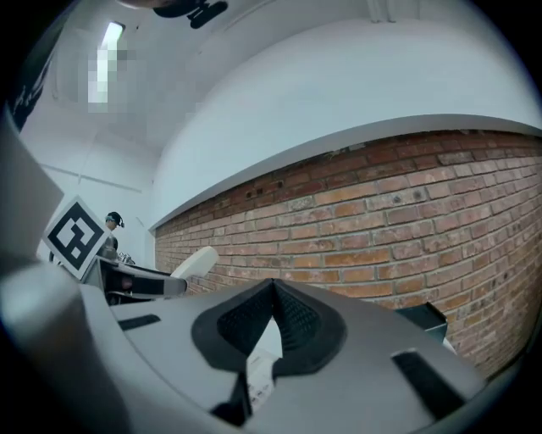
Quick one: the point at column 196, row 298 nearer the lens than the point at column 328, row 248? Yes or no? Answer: Yes
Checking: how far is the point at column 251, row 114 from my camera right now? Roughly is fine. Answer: 58 centimeters
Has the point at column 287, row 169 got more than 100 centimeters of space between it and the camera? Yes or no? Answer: No
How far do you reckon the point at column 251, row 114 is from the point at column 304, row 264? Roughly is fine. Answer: 79 centimeters
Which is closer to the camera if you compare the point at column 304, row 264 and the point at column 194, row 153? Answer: The point at column 304, row 264
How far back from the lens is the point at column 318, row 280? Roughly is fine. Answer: 44 centimeters
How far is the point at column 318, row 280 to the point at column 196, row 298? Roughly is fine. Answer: 48 centimeters
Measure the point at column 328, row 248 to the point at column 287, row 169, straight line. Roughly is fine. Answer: 40 centimeters
